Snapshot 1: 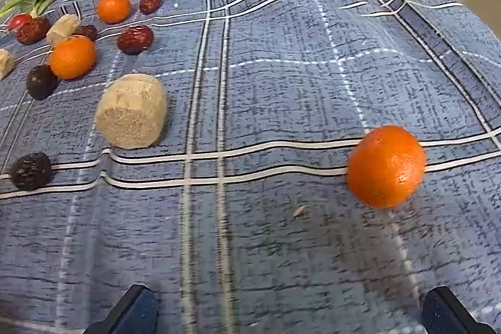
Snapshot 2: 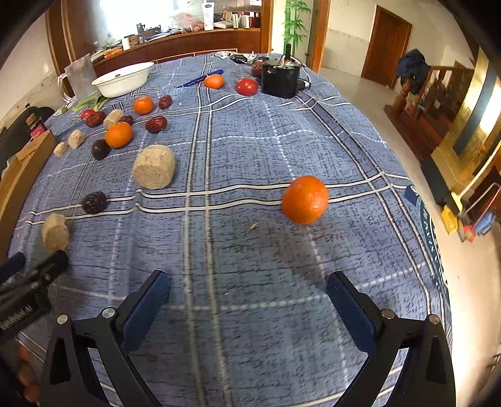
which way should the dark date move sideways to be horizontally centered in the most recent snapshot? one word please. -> right
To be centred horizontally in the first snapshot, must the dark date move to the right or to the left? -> right
